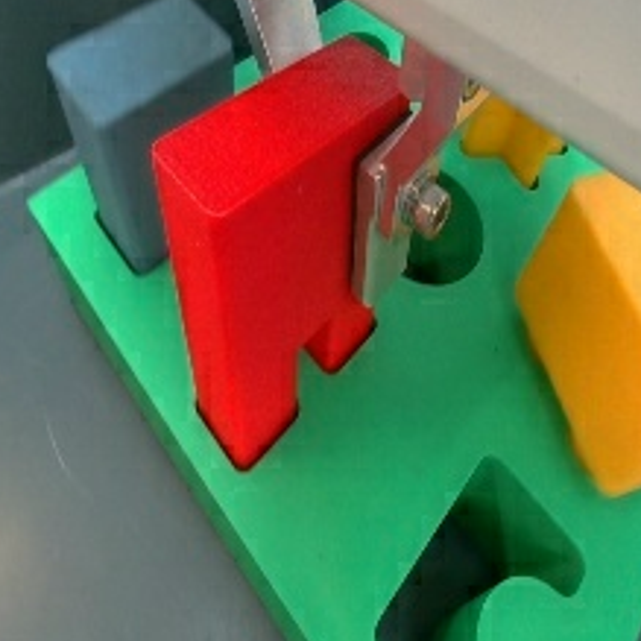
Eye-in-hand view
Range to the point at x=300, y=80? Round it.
approximately 5 inches

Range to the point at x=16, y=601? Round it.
approximately 6 inches

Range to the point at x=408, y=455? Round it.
approximately 6 inches

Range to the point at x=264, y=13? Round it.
approximately 5 inches

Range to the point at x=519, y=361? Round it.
approximately 7 inches

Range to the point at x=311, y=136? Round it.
approximately 4 inches

